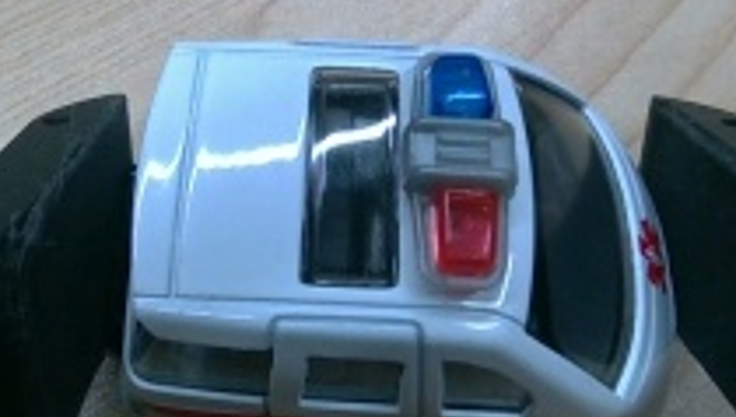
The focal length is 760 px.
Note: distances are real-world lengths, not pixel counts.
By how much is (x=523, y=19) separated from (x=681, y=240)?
0.159 ft

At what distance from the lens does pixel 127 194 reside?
0.091 metres

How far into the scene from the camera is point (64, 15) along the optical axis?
119 millimetres

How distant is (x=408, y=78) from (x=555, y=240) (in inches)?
0.99

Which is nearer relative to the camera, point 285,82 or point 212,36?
point 285,82

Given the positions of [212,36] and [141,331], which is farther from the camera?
[212,36]

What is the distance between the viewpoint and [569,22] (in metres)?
0.122

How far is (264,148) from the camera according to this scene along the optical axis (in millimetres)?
84

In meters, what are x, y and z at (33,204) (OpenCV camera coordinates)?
(-0.031, 0.000, 0.069)

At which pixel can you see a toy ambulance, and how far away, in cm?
(394,257), 8.0 cm

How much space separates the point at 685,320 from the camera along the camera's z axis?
0.090 metres

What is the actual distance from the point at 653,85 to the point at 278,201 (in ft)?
0.222

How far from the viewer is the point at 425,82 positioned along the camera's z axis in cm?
8.7

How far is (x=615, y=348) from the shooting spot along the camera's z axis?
3.21 inches

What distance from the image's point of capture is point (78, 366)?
0.078m

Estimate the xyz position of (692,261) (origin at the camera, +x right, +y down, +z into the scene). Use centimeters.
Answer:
(3.7, 0.6, 8.8)
